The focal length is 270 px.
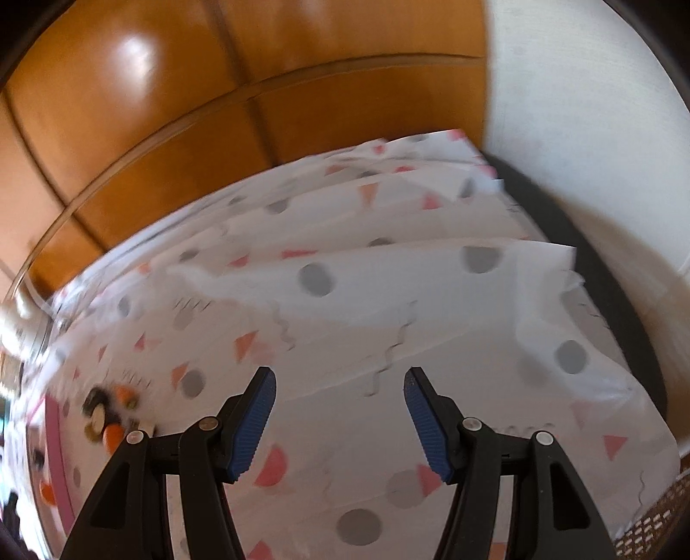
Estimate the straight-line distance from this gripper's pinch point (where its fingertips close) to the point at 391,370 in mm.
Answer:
74

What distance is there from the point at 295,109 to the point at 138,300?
0.339 m

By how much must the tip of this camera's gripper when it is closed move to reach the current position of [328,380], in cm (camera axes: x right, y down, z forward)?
(-0.9, 2.5, 6.8)

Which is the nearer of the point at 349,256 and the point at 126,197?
the point at 349,256

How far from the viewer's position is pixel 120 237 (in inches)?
13.82

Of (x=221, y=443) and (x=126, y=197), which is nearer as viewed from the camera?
(x=221, y=443)

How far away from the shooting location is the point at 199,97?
9.24 inches

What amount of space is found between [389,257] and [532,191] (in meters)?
0.278

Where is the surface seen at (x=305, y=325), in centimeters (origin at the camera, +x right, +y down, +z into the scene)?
(-2.9, 2.2, 22.7)

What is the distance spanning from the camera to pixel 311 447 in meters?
0.171

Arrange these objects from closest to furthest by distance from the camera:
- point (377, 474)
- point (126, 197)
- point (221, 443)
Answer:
point (221, 443)
point (377, 474)
point (126, 197)

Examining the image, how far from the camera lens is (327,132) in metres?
0.329

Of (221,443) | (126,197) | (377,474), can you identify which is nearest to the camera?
(221,443)

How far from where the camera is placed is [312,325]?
22.6 cm

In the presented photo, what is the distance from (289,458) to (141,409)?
0.180 m

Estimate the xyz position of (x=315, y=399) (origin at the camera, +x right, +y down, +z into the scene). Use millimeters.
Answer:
(-19, 75, 191)

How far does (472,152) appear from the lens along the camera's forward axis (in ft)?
0.854

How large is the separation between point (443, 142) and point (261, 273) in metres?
0.256

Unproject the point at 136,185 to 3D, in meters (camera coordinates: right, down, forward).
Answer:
(-0.318, -0.180, 0.297)

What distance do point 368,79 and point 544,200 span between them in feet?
0.973

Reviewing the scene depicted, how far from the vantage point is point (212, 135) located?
0.939 ft

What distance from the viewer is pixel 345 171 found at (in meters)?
0.327

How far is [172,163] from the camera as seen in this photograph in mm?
296

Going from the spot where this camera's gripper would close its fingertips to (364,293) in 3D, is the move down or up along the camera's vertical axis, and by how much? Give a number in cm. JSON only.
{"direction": "up", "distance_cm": 4.2}

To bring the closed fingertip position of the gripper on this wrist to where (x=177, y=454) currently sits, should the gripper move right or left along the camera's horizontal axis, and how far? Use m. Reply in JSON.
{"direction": "left", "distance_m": 0.051}

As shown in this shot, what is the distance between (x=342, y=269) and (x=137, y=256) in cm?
35.3

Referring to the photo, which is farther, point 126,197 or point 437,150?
point 126,197
